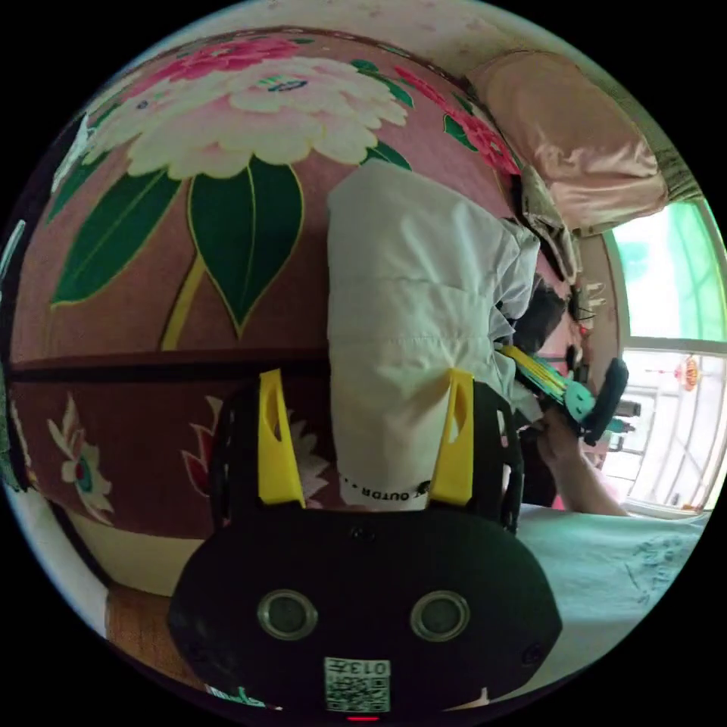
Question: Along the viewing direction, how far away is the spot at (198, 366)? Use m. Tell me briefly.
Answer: Roughly 0.157 m.

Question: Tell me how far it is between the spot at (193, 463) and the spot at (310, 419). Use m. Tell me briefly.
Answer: Somewhere around 0.130 m.

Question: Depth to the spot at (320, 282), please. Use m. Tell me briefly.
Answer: 0.206 m from the camera.

